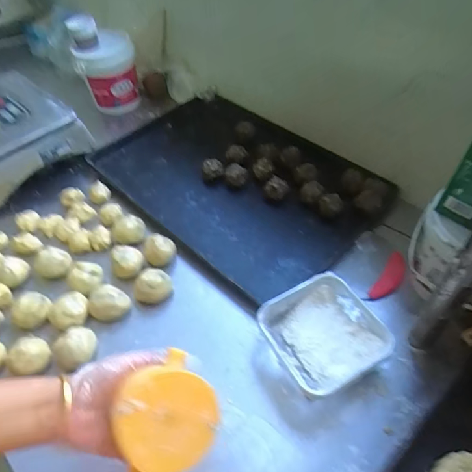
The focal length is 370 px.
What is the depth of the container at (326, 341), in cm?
56.6
